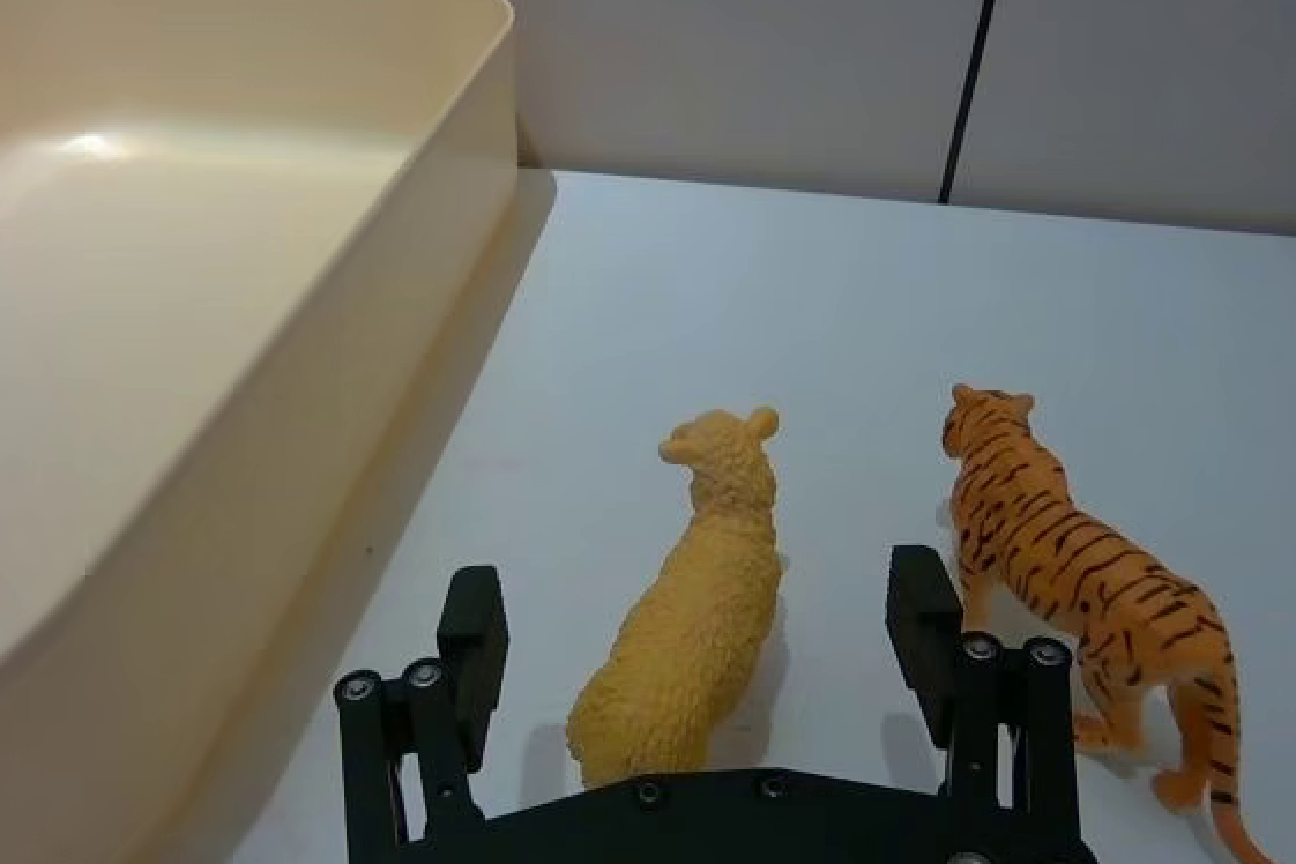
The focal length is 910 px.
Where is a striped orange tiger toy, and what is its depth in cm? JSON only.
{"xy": [1093, 611], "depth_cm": 19.1}
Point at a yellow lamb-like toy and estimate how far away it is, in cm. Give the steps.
Position in the image: (689, 624)
Edges: (648, 587), (773, 629)
Apparent size = sqrt((773 - 648)^2 + (629 - 587)^2) = 132 px
Real size: about 2.9 cm
Distance from the camera = focal length * real size / apparent size = 910 * 2.9 / 132 = 20.0 cm
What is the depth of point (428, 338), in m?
0.306
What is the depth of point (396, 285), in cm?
26.4
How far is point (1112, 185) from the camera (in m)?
0.407
